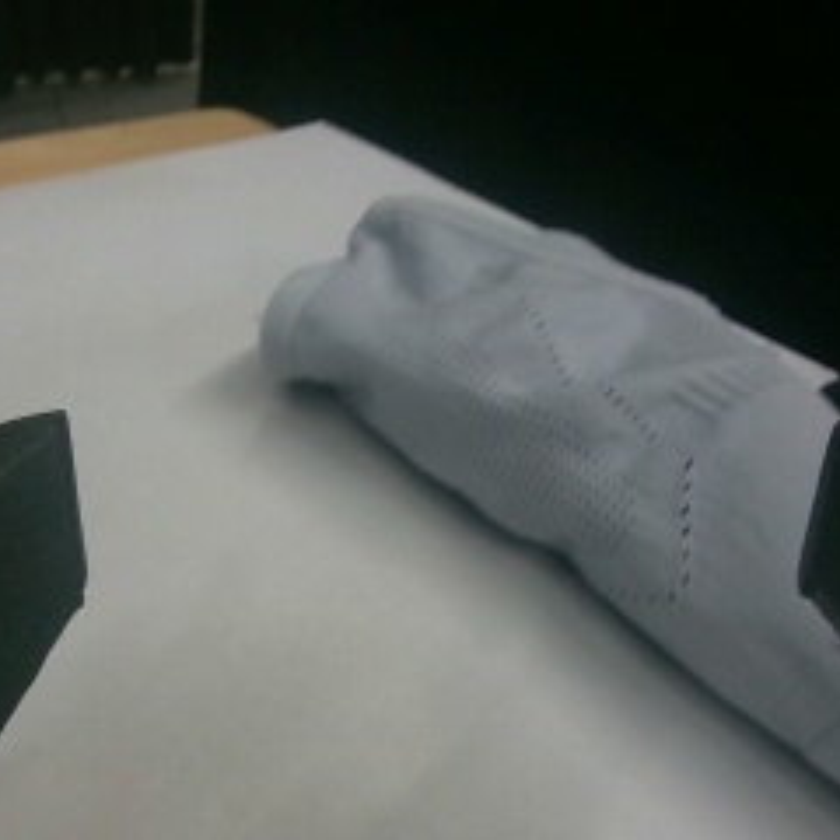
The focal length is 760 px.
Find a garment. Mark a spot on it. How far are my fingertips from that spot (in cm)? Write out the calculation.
Where the fingertips would meet: pixel (441, 466), depth ~ 11.2 cm
Garment: pixel (568, 390), depth ~ 23.1 cm
Ahead = object depth - fingertip depth = 23.1 - 11.2 = 11.9 cm
Right of the fingertips ~ 5.0 cm
Down from the fingertips ~ -1.6 cm
Straight-line distance = sqrt(ahead**2 + right**2 + down**2) = sqrt(11.9**2 + 5.0**2 + (-1.6)**2) = 13.0 cm
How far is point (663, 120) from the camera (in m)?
0.831
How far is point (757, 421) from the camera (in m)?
0.219
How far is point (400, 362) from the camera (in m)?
0.254
